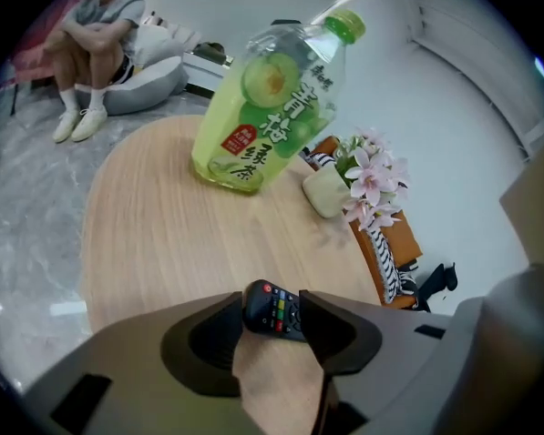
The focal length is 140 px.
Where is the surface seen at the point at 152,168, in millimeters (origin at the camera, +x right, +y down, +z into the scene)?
(-120, -51, 111)

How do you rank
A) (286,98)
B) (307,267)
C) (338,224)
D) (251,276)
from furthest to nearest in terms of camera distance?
(338,224) > (307,267) > (251,276) > (286,98)

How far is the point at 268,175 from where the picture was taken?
149mm

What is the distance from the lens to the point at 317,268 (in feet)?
0.628

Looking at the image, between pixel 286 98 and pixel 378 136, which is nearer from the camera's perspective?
pixel 286 98

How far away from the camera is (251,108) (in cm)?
8.5

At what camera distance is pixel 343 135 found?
1647 mm

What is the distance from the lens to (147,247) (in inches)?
3.21

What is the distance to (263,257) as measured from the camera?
0.473 feet

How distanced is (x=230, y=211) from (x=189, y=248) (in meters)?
0.060

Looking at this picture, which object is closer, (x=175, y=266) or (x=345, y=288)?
(x=175, y=266)

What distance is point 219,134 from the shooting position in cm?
10.0

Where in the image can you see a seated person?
(95, 27)

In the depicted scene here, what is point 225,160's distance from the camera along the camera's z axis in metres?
0.122

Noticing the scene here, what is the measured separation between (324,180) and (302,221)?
96 millimetres

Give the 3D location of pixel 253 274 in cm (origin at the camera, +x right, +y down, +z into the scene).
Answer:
(-1.8, 5.6, 12.8)

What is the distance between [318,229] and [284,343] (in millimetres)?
189

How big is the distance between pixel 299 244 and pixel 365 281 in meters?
0.251
